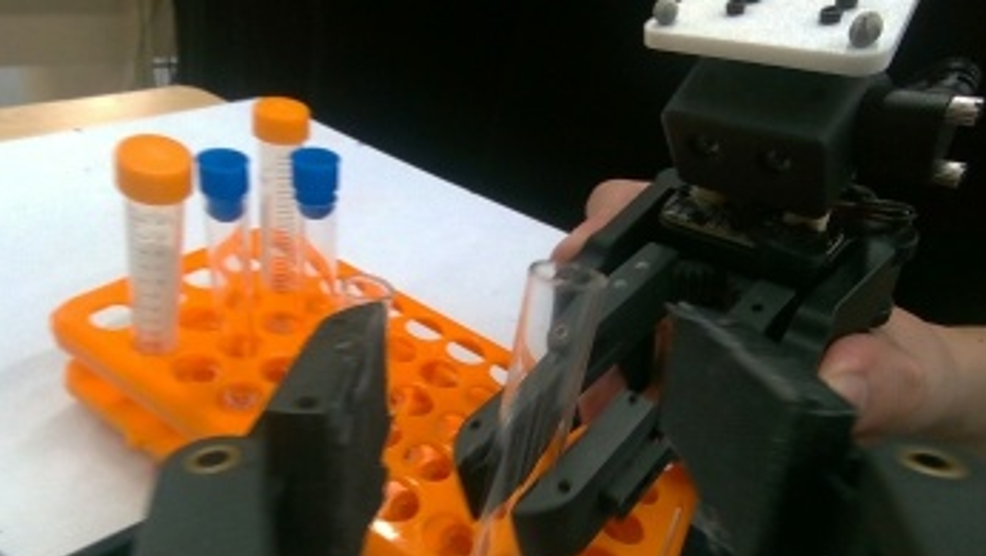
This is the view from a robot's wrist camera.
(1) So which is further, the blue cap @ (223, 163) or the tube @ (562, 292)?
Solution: The blue cap.
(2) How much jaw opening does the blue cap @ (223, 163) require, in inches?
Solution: Around 0.5 in.
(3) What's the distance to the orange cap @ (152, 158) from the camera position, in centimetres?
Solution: Around 17.5 cm.
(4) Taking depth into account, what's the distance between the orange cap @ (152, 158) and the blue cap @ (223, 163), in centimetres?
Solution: Around 2.2 cm.
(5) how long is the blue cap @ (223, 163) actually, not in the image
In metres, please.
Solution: Around 0.021 m.
